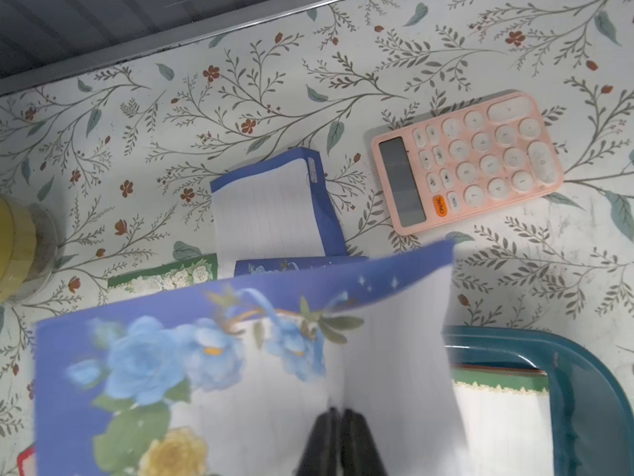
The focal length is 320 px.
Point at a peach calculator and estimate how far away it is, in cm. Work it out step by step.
Position in the image: (465, 163)
Endpoints: (383, 188), (550, 137)
Size in the image = √((550 - 383)² + (188 - 137)²) = 175 px
Actual size ≈ 14.1 cm
Depth = focal length · actual size / size in the image = 320 · 14.1 / 175 = 25.8 cm
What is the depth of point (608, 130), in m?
0.261
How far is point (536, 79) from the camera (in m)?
0.277
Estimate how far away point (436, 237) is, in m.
0.273
